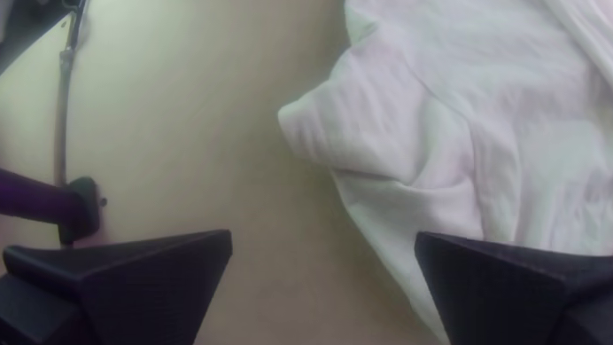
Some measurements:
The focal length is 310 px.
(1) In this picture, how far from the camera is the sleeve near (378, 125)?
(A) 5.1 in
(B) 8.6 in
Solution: A
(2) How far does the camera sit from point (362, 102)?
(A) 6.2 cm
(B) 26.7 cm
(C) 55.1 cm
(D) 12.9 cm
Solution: D
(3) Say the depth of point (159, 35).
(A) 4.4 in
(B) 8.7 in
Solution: B
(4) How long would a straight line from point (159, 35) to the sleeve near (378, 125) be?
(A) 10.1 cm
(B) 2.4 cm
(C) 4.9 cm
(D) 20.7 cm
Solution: D
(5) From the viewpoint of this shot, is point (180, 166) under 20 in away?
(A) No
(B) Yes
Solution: B
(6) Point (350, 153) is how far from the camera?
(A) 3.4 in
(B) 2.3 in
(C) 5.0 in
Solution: C
